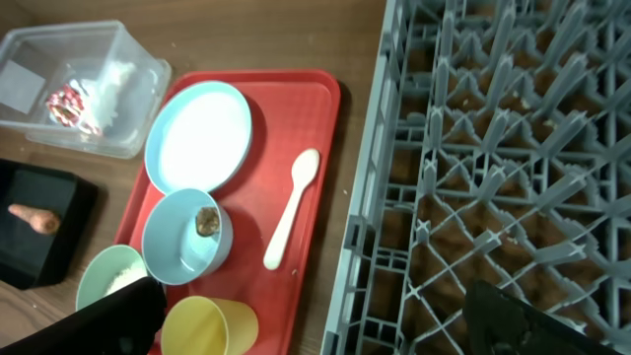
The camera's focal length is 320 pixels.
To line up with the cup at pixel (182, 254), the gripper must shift left.
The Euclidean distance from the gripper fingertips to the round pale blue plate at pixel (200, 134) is 17.2 inches.
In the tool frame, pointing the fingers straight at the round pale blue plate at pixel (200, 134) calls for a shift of 6.8 inches left and 2.8 inches down.
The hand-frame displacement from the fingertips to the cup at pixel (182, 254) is 6.9 inches left, 8.0 inches down and 10.8 inches forward.
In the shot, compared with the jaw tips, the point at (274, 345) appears lower.
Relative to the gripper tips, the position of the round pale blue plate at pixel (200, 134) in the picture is higher.
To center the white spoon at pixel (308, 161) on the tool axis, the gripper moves 0.3 inches left and 3.2 inches down.
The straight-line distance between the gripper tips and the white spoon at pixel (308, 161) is 12.6 inches.
